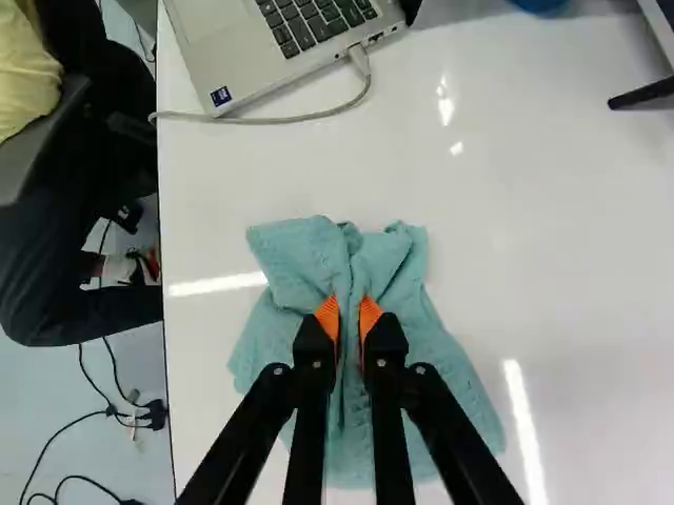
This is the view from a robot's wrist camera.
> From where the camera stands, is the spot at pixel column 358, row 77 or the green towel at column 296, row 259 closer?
The green towel at column 296, row 259.
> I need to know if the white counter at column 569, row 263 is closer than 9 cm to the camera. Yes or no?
No.
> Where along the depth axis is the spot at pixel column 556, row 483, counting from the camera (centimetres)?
18.3 cm.
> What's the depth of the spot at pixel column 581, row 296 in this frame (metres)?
0.203 m.
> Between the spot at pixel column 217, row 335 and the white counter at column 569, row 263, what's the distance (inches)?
12.1 in.
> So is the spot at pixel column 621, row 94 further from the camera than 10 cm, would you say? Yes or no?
Yes.
